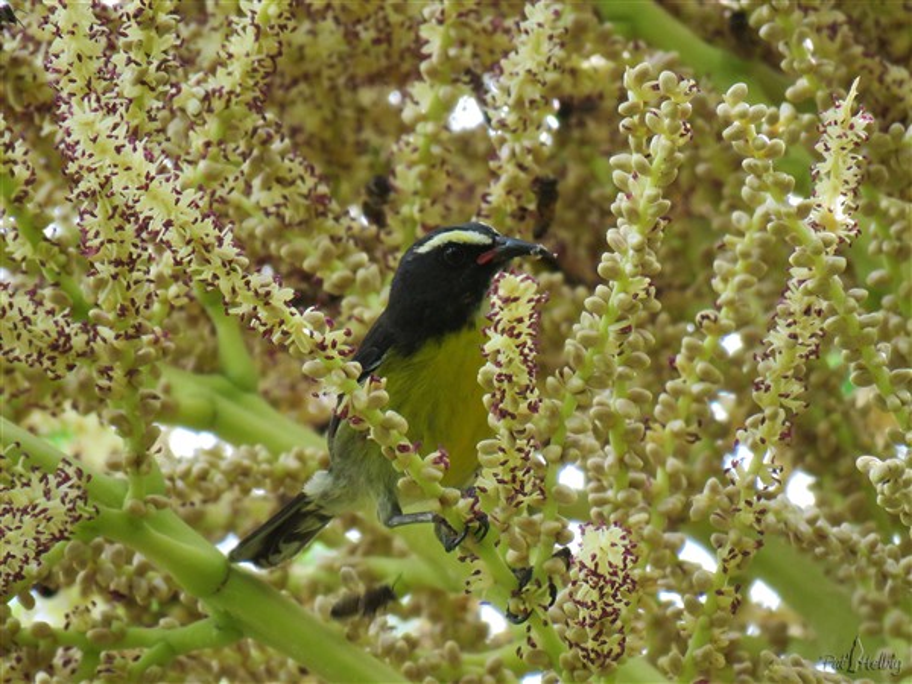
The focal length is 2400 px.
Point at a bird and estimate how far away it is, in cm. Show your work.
Location: (414, 389)
Endpoints: (274, 566), (496, 231)
Apparent size = sqrt((496 - 274)^2 + (566 - 231)^2) = 402 px
Real size ≈ 10.1 cm
Distance from the camera = focal length * real size / apparent size = 2400 * 10.1 / 402 = 60.3 cm
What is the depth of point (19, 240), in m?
0.510
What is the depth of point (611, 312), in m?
0.460
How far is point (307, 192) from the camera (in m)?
0.544
